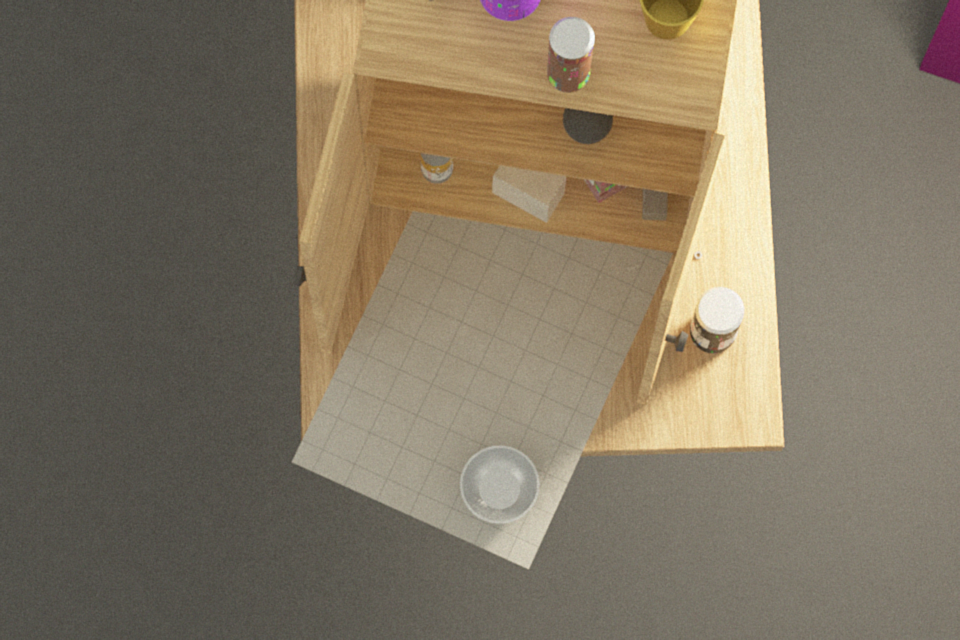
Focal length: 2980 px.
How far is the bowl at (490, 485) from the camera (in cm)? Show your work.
True size ≈ 10.8 cm
Edges: (460, 485), (538, 485)
Apparent size = 538 − 460 = 78 px
Depth = focal length × true size ÷ apparent size = 2980 × 10.8 ÷ 78 = 412.6 cm
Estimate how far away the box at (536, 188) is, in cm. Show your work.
True size ≈ 9.6 cm
Edges: (498, 167), (559, 201)
Apparent size = √((559 − 498)² + (201 − 167)²) = 70 px
Depth = focal length × true size ÷ apparent size = 2980 × 9.6 ÷ 70 = 408.7 cm
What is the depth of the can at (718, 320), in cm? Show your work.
True size ≈ 6.3 cm
Edges: (694, 313), (738, 327)
Apparent size = √((738 − 694)² + (327 − 313)²) = 46 px
Depth = focal length × true size ÷ apparent size = 2980 × 6.3 ÷ 46 = 408.1 cm
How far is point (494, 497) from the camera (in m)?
4.126
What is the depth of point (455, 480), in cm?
413.6
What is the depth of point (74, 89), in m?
5.127
